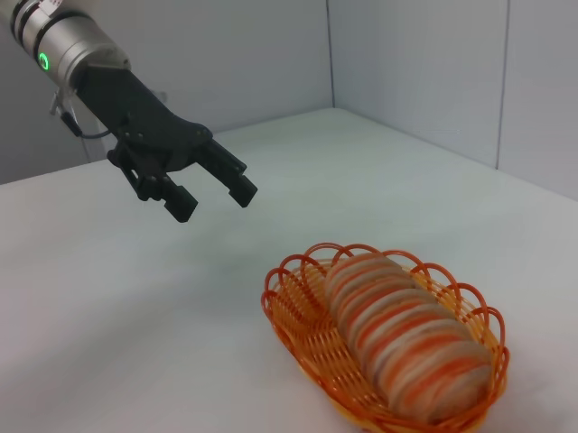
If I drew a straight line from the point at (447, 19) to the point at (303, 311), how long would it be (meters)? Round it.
0.43 m.
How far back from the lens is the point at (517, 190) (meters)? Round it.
0.58 m.
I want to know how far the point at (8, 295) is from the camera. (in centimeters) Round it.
51 cm.
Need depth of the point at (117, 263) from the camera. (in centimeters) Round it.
54 cm.
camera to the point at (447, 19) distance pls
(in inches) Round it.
25 in.
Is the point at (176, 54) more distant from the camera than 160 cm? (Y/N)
N.
